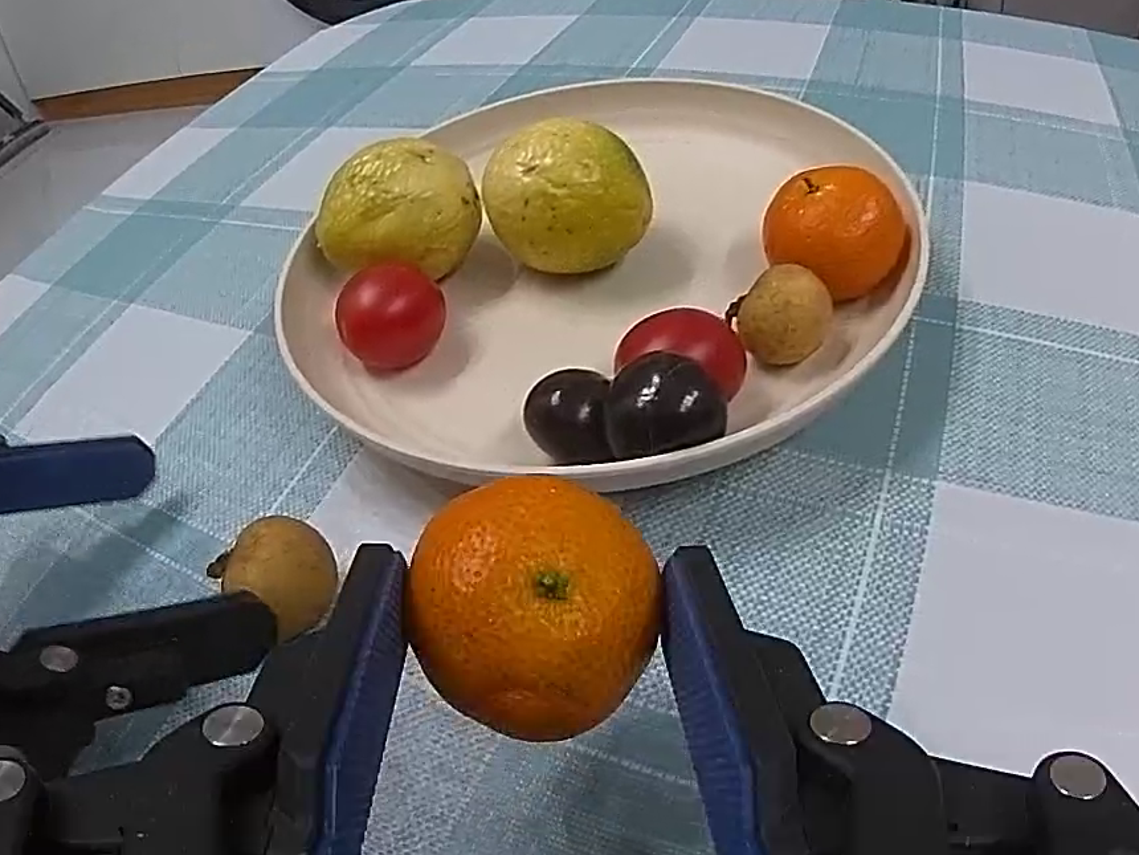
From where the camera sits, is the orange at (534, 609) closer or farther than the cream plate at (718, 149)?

closer

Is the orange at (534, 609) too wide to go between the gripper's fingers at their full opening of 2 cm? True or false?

true

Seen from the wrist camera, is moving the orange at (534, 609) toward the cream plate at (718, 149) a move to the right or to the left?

right

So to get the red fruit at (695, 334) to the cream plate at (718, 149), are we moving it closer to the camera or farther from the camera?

farther

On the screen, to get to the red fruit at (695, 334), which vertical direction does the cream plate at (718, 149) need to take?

down

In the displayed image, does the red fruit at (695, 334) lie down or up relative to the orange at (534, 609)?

up

